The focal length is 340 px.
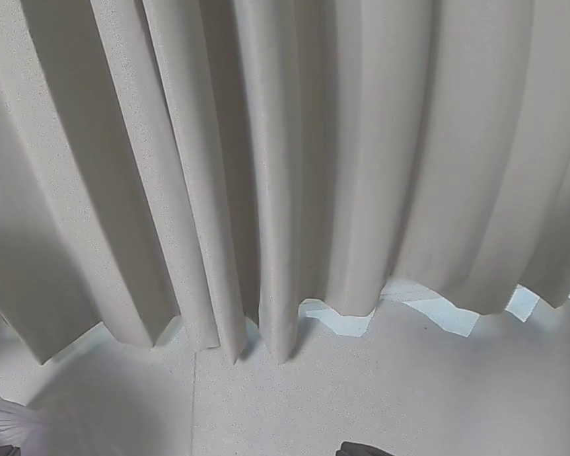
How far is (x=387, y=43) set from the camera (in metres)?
0.366

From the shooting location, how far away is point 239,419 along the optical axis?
1.573 feet

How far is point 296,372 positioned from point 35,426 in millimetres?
415

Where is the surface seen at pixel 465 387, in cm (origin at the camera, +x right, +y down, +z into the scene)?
(32.3, 25.2, 54.0)

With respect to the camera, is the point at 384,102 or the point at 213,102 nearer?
the point at 213,102

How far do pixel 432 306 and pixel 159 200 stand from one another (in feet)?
1.882

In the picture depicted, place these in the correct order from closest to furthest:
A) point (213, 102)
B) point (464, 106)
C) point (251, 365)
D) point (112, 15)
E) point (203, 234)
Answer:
point (112, 15) → point (213, 102) → point (203, 234) → point (464, 106) → point (251, 365)

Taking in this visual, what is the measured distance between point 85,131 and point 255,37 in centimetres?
21.4

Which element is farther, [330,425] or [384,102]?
[330,425]

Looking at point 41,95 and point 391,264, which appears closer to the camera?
point 41,95

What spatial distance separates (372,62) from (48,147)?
385mm

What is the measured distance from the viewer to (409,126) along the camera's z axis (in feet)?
1.406

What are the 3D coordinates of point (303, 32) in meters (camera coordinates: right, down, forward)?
(0.031, -0.218, 0.374)

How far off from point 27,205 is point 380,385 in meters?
0.629

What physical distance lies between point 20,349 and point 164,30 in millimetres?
678

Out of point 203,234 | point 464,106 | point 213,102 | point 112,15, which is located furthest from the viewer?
point 464,106

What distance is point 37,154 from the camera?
36.9 cm

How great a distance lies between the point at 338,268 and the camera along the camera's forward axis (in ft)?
1.842

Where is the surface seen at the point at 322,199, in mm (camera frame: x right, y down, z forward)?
(54, -41, 502)

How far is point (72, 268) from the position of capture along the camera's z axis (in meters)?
0.498

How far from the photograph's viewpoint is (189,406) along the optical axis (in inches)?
19.21

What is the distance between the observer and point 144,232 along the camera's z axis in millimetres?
469

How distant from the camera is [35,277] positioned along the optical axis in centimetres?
45.0
